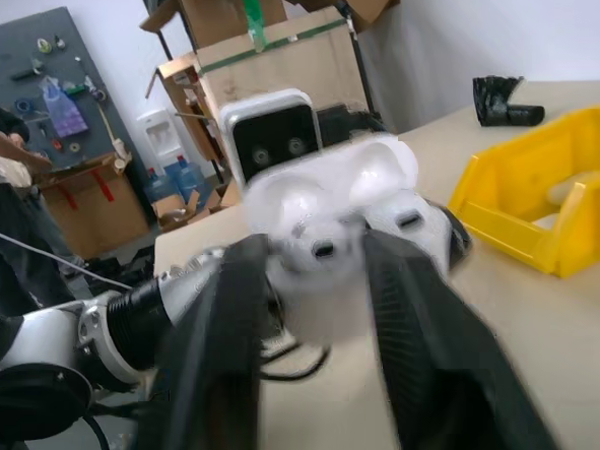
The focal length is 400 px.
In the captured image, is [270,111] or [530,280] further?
[530,280]

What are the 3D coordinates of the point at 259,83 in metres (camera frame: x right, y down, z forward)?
(-0.099, -0.347, 0.984)

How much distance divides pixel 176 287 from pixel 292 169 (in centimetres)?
16.4

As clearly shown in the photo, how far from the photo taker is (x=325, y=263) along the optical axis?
0.112 meters

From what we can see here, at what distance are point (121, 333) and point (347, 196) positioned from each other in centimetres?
20.0

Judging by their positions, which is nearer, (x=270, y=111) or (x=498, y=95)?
(x=270, y=111)

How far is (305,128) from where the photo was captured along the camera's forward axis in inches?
7.77

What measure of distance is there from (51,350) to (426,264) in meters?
0.258

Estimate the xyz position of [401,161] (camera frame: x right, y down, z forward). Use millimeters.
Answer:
(32, -20, 126)

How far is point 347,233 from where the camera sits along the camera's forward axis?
4.49 inches

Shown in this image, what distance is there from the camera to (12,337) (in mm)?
253

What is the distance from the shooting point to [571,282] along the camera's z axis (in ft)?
1.003

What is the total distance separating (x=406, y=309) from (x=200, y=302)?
36 mm

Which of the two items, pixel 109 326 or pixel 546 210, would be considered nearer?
pixel 109 326

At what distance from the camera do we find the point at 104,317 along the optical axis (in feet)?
0.842

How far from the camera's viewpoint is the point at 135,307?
0.849 feet

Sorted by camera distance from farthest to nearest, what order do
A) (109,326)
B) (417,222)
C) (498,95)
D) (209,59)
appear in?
(209,59), (498,95), (109,326), (417,222)

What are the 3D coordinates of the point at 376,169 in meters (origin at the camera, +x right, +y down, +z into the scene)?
(0.024, -0.017, 0.126)

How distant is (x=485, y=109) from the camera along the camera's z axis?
0.669 metres

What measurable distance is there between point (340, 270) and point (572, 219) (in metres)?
0.255

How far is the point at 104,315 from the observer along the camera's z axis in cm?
25.8

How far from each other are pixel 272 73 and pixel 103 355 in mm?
861

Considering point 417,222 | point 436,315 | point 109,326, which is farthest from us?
point 109,326
